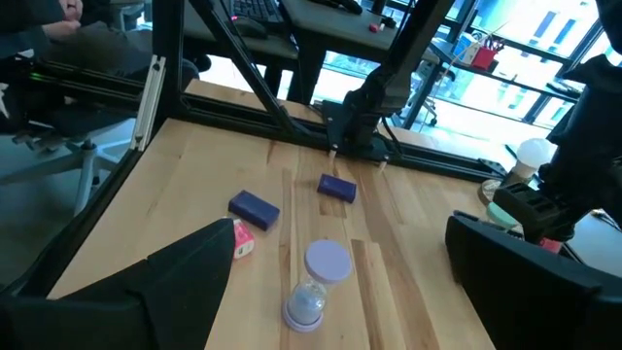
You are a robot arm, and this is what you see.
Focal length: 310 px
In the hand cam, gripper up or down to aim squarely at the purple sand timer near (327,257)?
Down, in the camera frame.
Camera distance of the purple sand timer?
It's about 0.289 metres away.
